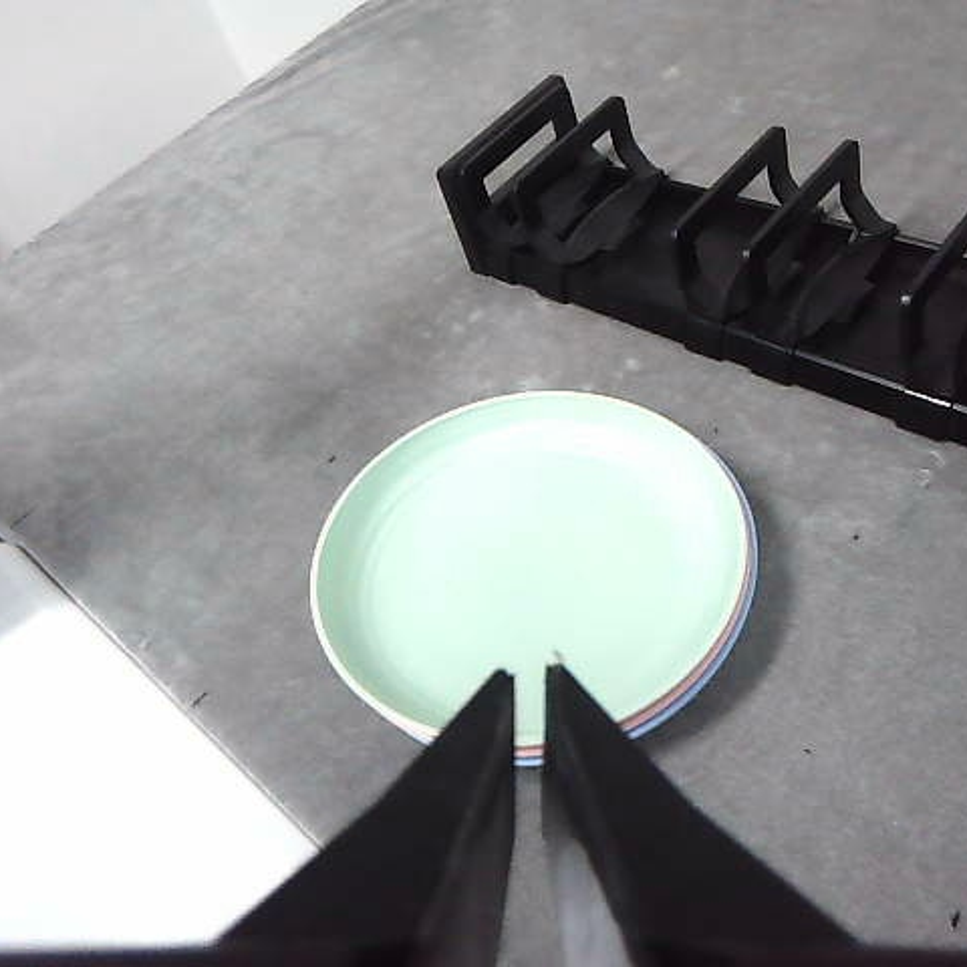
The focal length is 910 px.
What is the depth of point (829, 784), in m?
0.354
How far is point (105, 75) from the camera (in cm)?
149.2
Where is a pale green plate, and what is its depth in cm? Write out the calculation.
Location: (530, 532)
Edges: (316, 628), (749, 518)
Span in the image = √((749 − 316)² + (628 − 518)²) = 447 px
Actual span ≈ 20.5 cm
Distance from the camera = focal length × actual span ÷ span in the image = 910 × 20.5 ÷ 447 = 41.7 cm
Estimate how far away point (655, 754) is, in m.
0.380
